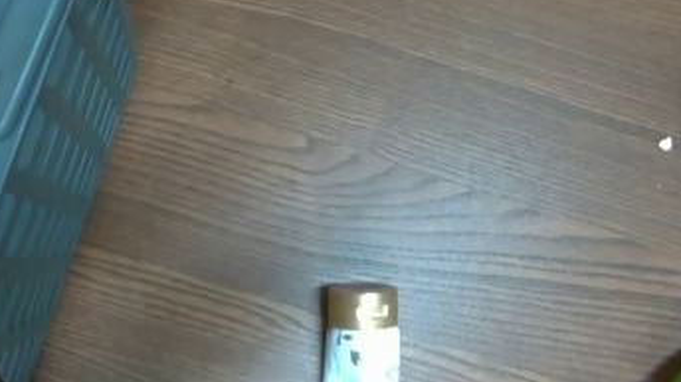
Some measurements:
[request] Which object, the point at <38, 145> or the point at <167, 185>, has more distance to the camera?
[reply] the point at <167, 185>
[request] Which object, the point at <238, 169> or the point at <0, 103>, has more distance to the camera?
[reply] the point at <238, 169>
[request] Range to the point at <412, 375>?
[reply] about 18.5 inches
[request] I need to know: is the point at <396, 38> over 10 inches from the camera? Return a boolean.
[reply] true
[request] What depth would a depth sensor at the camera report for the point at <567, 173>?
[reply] about 19.9 inches
